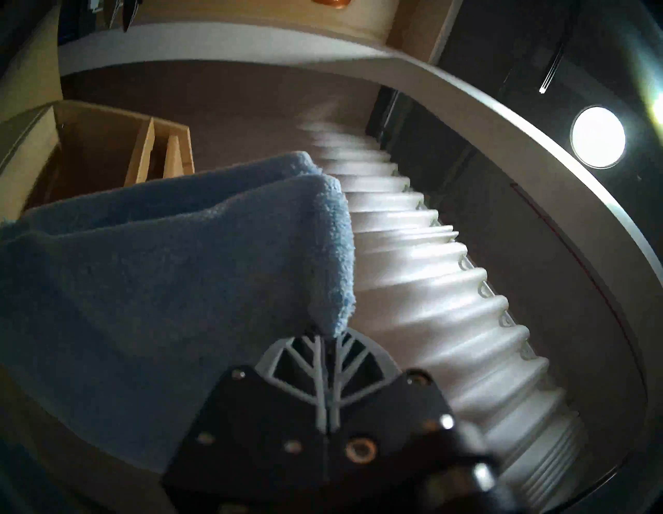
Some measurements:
> depth check: pixel (202, 307) beyond pixel (367, 304)?
Nope
> What's the camera depth reading for pixel (296, 312)? Round it.
Close to 12 cm.
> For this image, is pixel (297, 298) less than 8 cm away from the camera?
Nope
